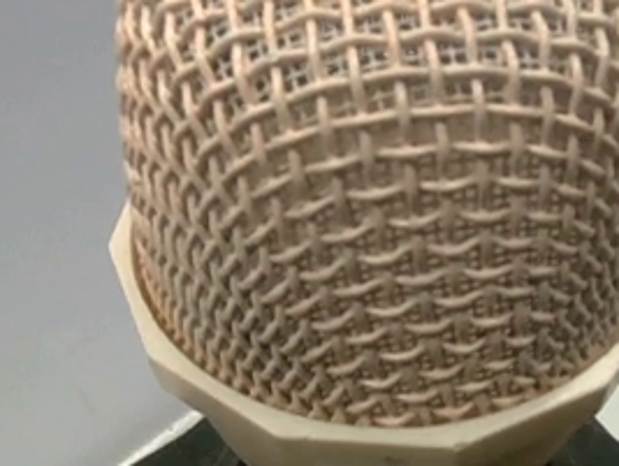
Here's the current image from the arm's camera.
In this image, the depth of the spot at pixel (x=77, y=383) is roughly 58.9 cm.
The distance between the lens and the spot at pixel (x=483, y=441) is 7.5 cm.
The depth of the spot at pixel (x=253, y=323) is 7.3 cm.
